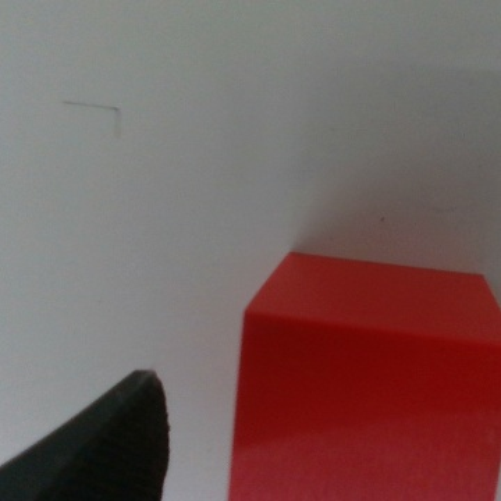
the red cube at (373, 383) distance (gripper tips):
1.4 centimeters
